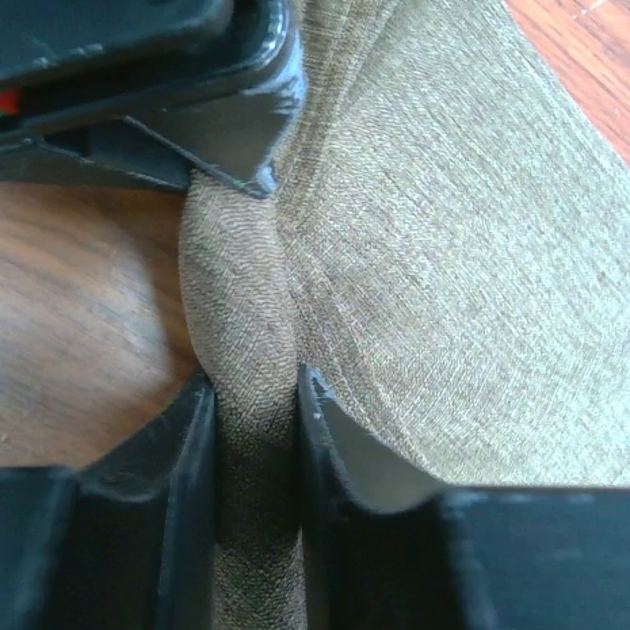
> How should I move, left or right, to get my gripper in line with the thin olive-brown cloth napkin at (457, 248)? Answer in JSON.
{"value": "right"}
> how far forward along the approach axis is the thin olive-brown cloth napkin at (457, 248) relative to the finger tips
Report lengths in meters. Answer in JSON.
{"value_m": 0.051}
